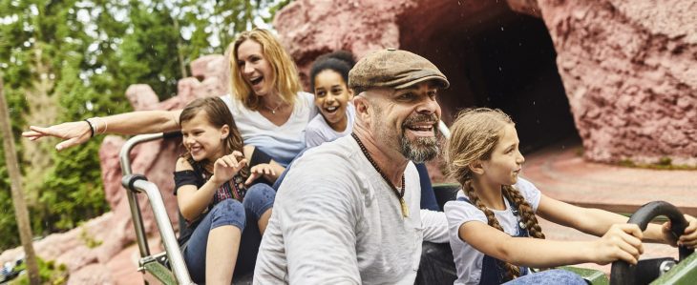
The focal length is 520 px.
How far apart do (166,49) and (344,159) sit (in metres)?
13.2

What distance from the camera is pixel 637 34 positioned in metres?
3.81

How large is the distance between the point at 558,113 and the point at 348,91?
6.74 m

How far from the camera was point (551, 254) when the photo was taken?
106 centimetres

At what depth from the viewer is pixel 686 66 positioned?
142 inches

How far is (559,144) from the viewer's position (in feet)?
19.8

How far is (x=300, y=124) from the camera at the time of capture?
7.73ft

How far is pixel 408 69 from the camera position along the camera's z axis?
1.00 m

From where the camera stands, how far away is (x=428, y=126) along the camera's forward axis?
1.06 m

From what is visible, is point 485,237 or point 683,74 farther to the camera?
point 683,74

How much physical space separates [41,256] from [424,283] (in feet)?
27.2

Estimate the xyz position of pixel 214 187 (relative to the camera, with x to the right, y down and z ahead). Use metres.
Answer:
(-0.42, 0.14, 1.63)

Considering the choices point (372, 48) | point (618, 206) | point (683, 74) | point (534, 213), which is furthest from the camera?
point (372, 48)

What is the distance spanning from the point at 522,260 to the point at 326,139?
112 centimetres

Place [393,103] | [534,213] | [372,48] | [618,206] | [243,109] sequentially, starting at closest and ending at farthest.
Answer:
[393,103] < [534,213] < [243,109] < [618,206] < [372,48]

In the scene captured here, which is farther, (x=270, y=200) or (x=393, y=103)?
(x=270, y=200)

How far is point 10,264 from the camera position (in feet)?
22.7

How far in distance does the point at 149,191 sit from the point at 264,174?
1.30 ft

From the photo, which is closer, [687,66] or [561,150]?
[687,66]

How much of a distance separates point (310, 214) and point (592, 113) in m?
4.00

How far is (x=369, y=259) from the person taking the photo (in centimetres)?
102

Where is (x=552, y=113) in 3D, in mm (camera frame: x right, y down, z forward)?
(3212, -451, 8266)

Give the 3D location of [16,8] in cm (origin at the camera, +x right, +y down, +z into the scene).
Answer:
(-619, -251, 978)
